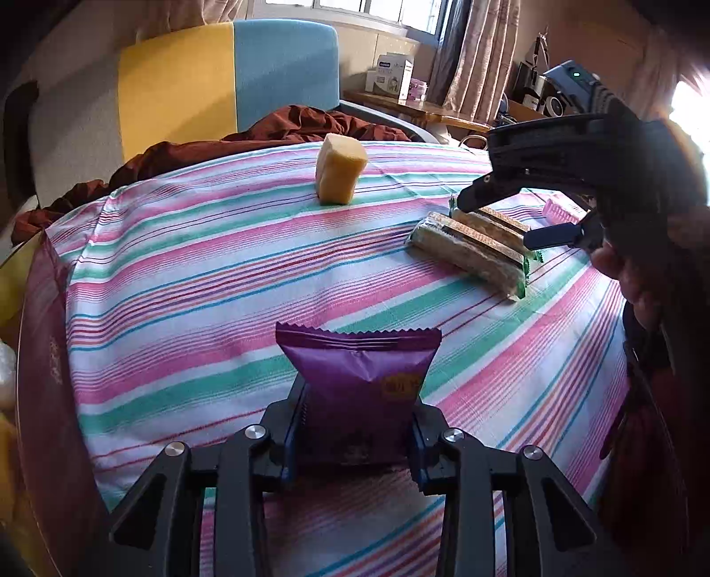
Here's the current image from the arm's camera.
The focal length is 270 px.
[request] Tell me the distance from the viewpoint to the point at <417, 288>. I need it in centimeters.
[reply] about 18.0cm
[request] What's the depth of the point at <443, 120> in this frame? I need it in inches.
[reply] about 30.2in
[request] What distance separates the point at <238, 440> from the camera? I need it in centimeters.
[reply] about 7.1cm
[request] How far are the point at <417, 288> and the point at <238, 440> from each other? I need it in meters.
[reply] about 0.145m
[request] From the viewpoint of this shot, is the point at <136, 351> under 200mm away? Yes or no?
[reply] yes
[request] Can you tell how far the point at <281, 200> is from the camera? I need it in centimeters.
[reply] about 23.4cm
